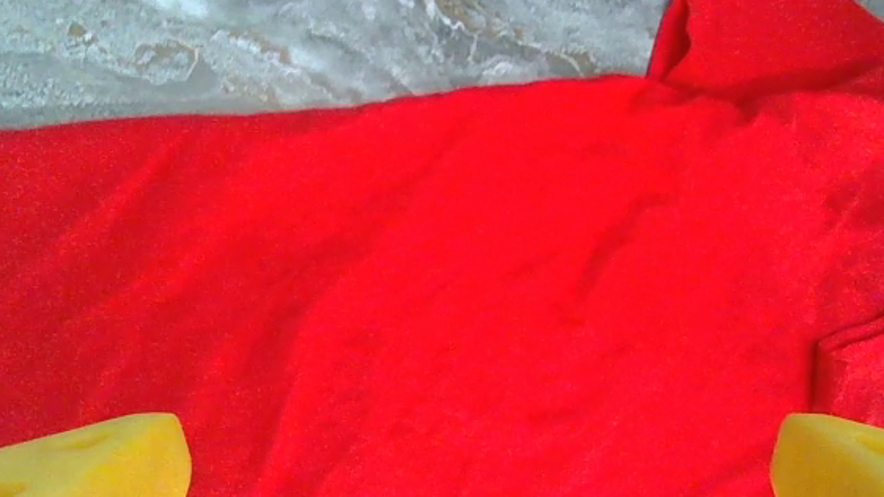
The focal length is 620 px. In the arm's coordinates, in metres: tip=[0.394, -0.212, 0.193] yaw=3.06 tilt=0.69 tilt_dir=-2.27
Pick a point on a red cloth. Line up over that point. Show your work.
Red cloth: pixel (474, 338)
Spot straight below the gripper: (296, 344)
Error right in the image ≈ 0.078 m
Error up in the image ≈ -0.002 m
Image right, in the arm's axes = (cos(yaw), sin(yaw)) = (cos(3.06), sin(3.06)) = (-0.997, 0.082)
Image up, in the arm's axes = (-sin(yaw), cos(yaw)) = (-0.082, -0.997)
Move = error right × image right + error up × image up = 0.078 × (-0.997, 0.082) + (-0.002) × (-0.082, -0.997) = (-0.078, 0.008) m
Goal = tip + move = (0.394, -0.212) + (-0.078, 0.008) = (0.316, -0.204) m
Length of the move = √((-0.078)² + 0.008²) = 0.078 m
Lined up already (within 0.02 m)? 0.078 ≥ 0.02, so no
